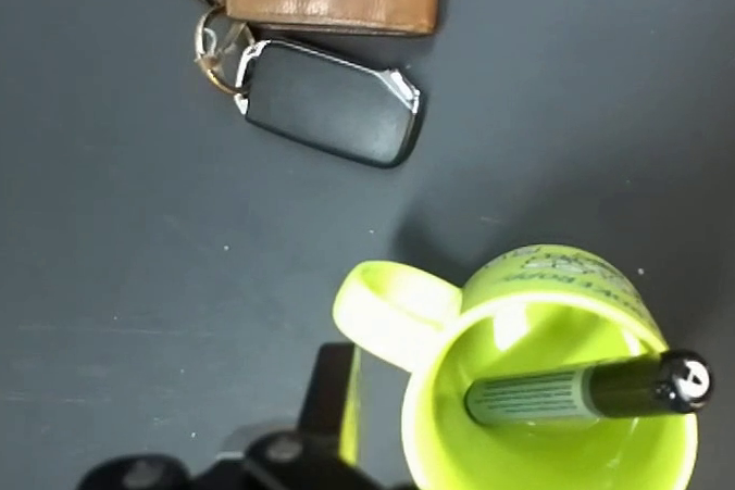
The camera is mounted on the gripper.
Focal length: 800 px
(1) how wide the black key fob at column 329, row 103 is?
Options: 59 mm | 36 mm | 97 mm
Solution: 36 mm
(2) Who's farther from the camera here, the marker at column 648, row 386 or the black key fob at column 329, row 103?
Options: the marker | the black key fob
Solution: the black key fob
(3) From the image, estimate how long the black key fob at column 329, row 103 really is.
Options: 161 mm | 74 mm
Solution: 74 mm
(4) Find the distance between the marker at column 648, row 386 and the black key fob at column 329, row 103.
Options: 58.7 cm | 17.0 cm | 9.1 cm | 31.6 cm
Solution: 17.0 cm
